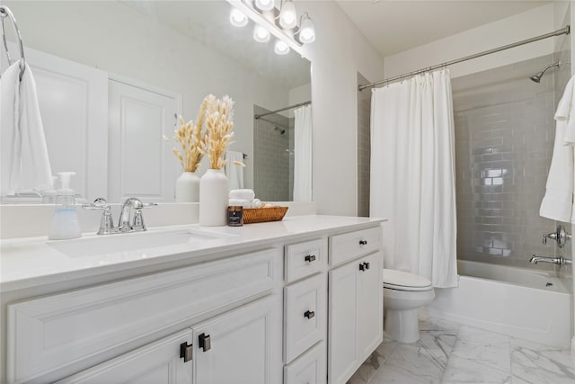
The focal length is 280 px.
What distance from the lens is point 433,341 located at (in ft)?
6.33

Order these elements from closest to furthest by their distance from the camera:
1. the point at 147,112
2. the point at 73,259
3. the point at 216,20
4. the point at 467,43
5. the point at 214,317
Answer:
the point at 73,259 → the point at 214,317 → the point at 147,112 → the point at 216,20 → the point at 467,43

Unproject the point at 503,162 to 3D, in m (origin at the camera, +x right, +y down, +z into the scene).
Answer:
(2.04, -0.28, 2.64)

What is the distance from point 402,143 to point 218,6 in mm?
1777

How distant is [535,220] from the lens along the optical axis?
2471mm

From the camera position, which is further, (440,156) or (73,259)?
(440,156)

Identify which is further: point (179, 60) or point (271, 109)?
point (271, 109)

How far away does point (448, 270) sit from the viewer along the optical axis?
7.24 feet

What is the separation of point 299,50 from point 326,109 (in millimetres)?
470

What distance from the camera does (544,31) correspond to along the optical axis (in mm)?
2381

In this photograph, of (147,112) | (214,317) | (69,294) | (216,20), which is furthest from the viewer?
(216,20)

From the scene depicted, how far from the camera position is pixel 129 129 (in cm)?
113

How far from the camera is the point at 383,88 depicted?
8.52 feet

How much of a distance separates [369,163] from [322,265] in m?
1.95

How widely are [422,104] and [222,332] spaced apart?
7.71 ft

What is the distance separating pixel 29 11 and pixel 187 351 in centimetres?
115

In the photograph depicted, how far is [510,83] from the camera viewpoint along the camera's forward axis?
8.49 feet

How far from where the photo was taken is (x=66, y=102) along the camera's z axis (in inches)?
38.0

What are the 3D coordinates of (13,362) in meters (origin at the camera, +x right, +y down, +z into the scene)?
(-0.43, 0.27, 0.44)

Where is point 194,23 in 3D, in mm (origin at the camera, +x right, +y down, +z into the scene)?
(-453, -819, 1364)

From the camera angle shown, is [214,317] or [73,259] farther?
[214,317]

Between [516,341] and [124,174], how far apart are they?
8.50 feet

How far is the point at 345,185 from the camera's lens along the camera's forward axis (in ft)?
7.93
